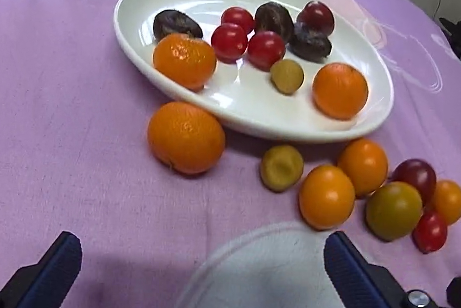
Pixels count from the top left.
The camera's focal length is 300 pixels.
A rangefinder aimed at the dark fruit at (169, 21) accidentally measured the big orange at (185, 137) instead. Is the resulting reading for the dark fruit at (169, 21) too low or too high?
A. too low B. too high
A
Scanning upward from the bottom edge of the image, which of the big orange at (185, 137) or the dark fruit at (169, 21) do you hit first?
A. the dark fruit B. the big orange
B
